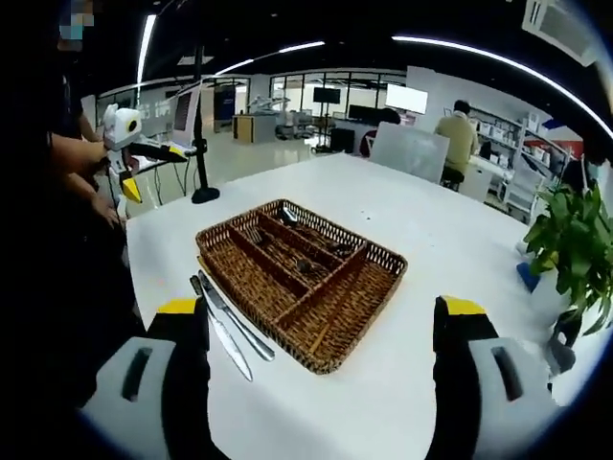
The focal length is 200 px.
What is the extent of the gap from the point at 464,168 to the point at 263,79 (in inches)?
249.57

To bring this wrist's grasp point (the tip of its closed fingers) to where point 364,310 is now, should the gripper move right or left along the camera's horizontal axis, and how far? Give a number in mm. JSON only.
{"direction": "right", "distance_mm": 67}

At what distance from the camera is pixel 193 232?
45.0cm

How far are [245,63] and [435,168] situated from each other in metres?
6.367

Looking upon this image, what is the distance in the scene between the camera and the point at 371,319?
240mm

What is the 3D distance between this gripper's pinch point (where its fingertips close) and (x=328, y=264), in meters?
0.252

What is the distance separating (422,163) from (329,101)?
3733 mm

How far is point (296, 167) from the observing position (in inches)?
37.20

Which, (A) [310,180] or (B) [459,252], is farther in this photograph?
(A) [310,180]

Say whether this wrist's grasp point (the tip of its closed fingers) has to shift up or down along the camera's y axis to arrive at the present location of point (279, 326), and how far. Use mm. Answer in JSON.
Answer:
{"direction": "down", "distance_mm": 101}

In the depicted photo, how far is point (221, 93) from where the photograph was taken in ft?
16.545

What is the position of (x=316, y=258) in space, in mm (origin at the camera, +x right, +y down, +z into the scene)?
(-1, 88, 391)

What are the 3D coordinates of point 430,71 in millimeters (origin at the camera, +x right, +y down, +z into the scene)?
(2966, -3719, 3719)

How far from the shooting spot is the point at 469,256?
1.433 ft

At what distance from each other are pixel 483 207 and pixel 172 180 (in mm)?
3904

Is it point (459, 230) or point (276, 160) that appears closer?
point (459, 230)

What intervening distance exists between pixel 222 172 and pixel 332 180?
9.764ft

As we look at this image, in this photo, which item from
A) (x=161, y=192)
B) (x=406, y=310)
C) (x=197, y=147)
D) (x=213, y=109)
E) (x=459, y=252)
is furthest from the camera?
(x=213, y=109)

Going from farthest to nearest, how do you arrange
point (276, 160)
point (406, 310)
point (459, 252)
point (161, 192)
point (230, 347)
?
point (276, 160) > point (161, 192) > point (459, 252) > point (406, 310) > point (230, 347)

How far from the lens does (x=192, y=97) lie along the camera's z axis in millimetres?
556

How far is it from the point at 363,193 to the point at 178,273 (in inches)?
25.07

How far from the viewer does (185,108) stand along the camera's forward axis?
0.596 metres

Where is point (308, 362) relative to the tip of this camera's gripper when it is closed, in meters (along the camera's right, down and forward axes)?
(-0.022, 0.137, 0.081)

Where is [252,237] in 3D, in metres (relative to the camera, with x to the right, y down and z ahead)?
(-0.145, 0.053, 0.436)

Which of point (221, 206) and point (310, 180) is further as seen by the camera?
point (310, 180)

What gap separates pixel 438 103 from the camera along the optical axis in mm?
3977

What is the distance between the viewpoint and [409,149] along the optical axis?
1030mm
